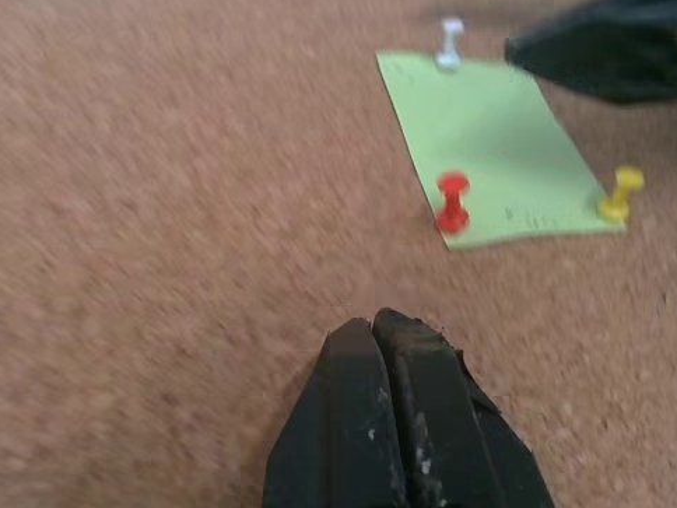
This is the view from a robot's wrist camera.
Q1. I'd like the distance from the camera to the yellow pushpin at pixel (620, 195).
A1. ~14.1 cm.

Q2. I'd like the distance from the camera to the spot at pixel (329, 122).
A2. ~15.2 cm.

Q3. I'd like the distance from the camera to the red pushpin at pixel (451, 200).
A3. ~12.4 cm.

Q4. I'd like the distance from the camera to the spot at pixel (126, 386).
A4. ~9.4 cm.

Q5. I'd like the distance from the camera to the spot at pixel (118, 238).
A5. ~11.4 cm.

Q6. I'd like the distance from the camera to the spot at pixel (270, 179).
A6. ~13.3 cm.

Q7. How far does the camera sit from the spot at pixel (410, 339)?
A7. ~8.5 cm.

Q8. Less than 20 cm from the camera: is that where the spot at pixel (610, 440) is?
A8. Yes.

